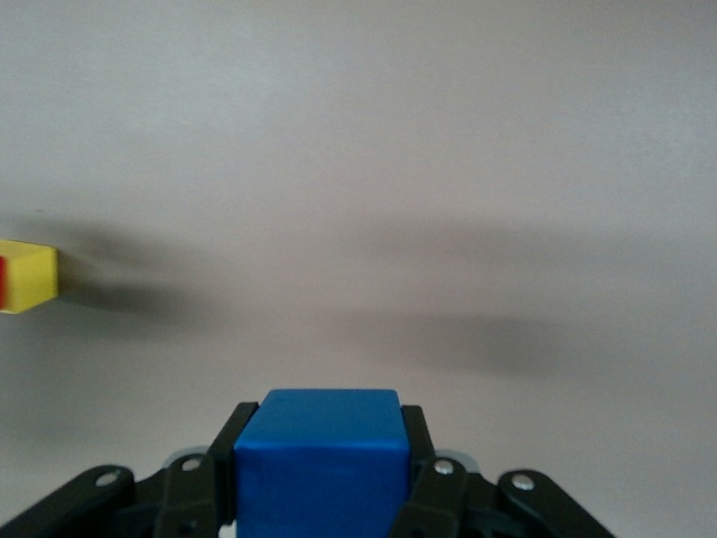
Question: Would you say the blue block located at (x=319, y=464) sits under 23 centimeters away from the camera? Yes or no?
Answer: Yes.

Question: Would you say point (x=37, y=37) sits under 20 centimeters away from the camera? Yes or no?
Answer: No.

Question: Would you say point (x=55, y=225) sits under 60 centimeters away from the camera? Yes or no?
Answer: Yes.

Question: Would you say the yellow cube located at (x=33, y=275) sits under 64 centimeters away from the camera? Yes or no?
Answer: Yes.

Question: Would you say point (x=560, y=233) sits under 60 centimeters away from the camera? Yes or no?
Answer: Yes.

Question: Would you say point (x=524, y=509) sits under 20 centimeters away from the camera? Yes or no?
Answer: Yes.

